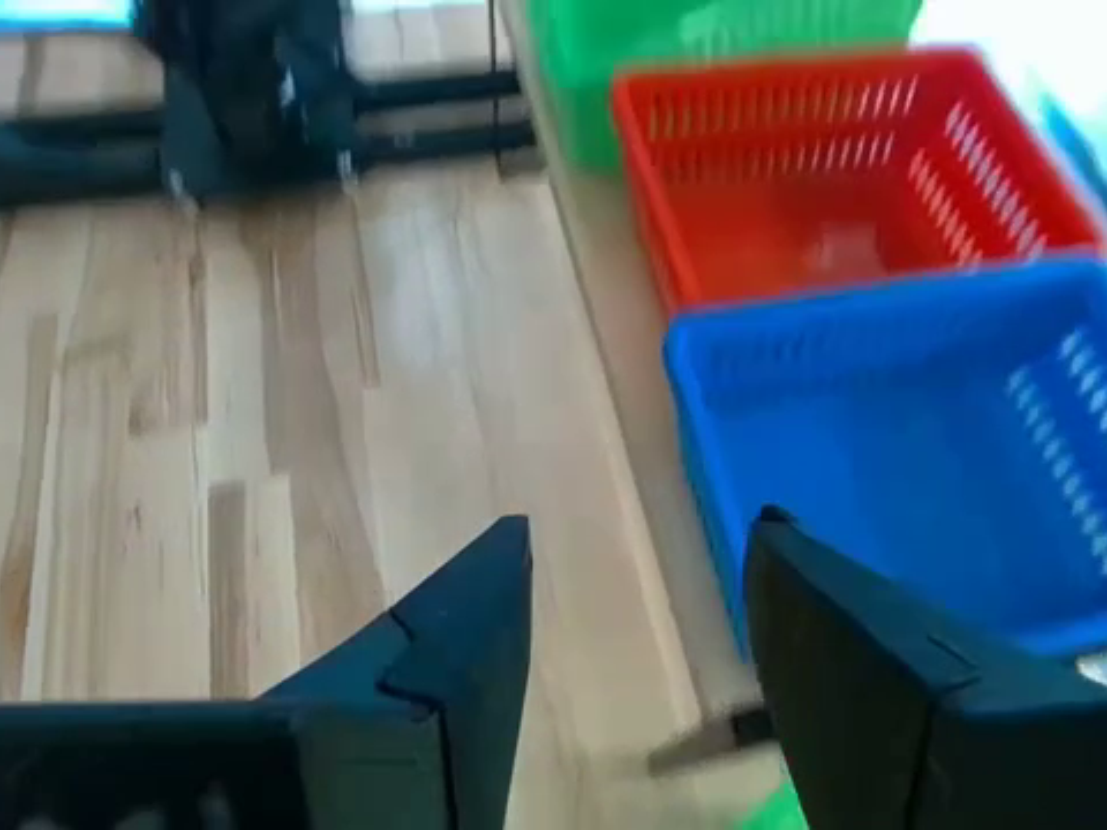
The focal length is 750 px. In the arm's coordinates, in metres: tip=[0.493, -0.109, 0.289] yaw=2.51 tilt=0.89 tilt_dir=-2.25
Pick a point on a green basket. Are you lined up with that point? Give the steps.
Green basket: at (600, 35)
Going straight down, the gripper lands at: (566, 757)
Offset right in the image ~ 0.005 m
Offset up in the image ~ 0.281 m
Image right, in the arm's axes = (cos(yaw), sin(yaw)) = (cos(2.51), sin(2.51)) = (-0.807, 0.590)
Image up, in the arm's axes = (-sin(yaw), cos(yaw)) = (-0.590, -0.807)
Move = offset right * image right + offset up * image up = 0.005 * (-0.807, 0.590) + 0.281 * (-0.590, -0.807) = (-0.170, -0.224) m
Goal = tip + move = (0.493, -0.109) + (-0.170, -0.224) = (0.323, -0.333) m
Length of the move = sqrt((-0.170)**2 + (-0.224)**2) = 0.281 m
Lined up (within 0.02 m)? 0.281 >= 0.02, so no
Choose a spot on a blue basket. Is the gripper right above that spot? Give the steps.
Blue basket: at (955, 413)
Going straight down, the gripper lands at: (566, 757)
Offset right in the image ~ 0.142 m
Offset up in the image ~ 0.107 m
Image right, in the arm's axes = (cos(yaw), sin(yaw)) = (cos(2.51), sin(2.51)) = (-0.807, 0.590)
Image up, in the arm's axes = (-sin(yaw), cos(yaw)) = (-0.590, -0.807)
Move = offset right * image right + offset up * image up = 0.142 * (-0.807, 0.590) + 0.107 * (-0.590, -0.807) = (-0.178, -0.003) m
Goal = tip + move = (0.493, -0.109) + (-0.178, -0.003) = (0.315, -0.112) m
Length of the move = sqrt((-0.178)**2 + (-0.003)**2) = 0.178 m
Lined up (within 0.02 m)? 0.178 >= 0.02, so no
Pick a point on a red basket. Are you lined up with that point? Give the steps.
Red basket: at (838, 171)
Going straight down, the gripper lands at: (566, 757)
Offset right in the image ~ 0.121 m
Offset up in the image ~ 0.241 m
Image right, in the arm's axes = (cos(yaw), sin(yaw)) = (cos(2.51), sin(2.51)) = (-0.807, 0.590)
Image up, in the arm's axes = (-sin(yaw), cos(yaw)) = (-0.590, -0.807)
Move = offset right * image right + offset up * image up = 0.121 * (-0.807, 0.590) + 0.241 * (-0.590, -0.807) = (-0.240, -0.123) m
Goal = tip + move = (0.493, -0.109) + (-0.240, -0.123) = (0.253, -0.232) m
Length of the move = sqrt((-0.240)**2 + (-0.123)**2) = 0.270 m
Lined up (within 0.02 m)? 0.270 >= 0.02, so no
